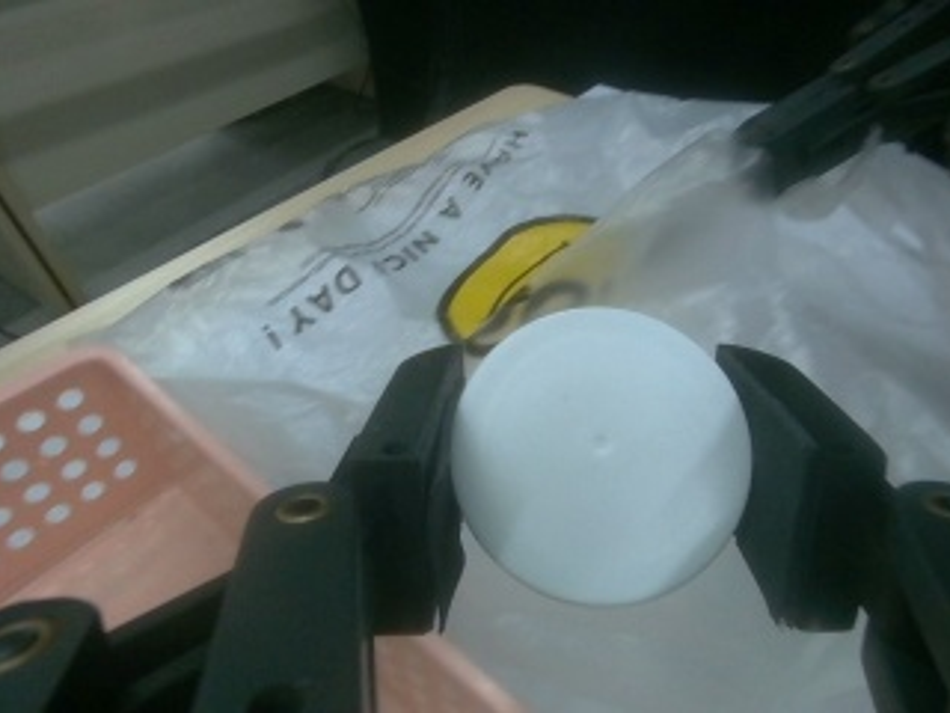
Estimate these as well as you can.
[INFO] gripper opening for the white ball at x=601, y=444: 3.5cm
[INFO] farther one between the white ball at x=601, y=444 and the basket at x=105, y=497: the basket
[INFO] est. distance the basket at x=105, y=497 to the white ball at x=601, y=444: 29.7cm
